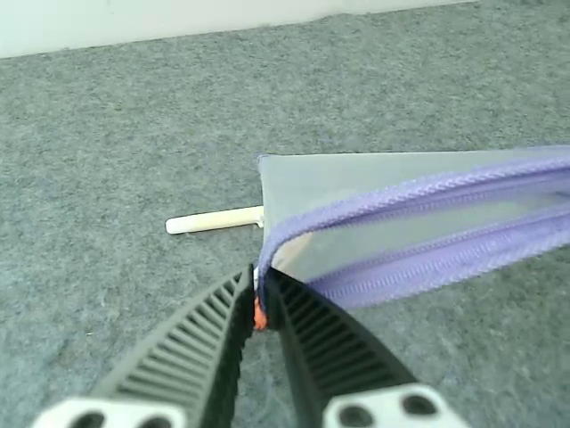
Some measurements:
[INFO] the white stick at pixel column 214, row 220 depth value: 28 centimetres
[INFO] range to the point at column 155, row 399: 8 centimetres
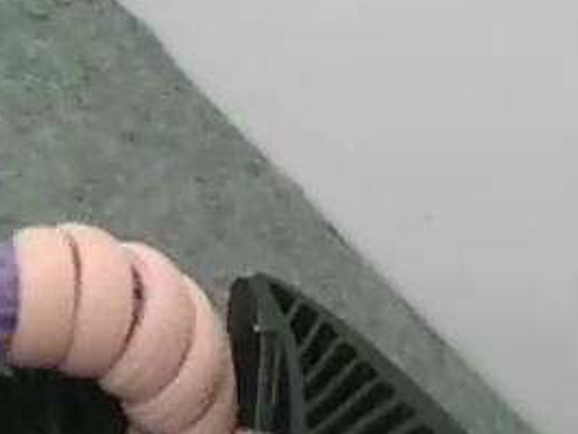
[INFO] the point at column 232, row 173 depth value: 43 centimetres
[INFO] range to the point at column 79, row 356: 11 centimetres
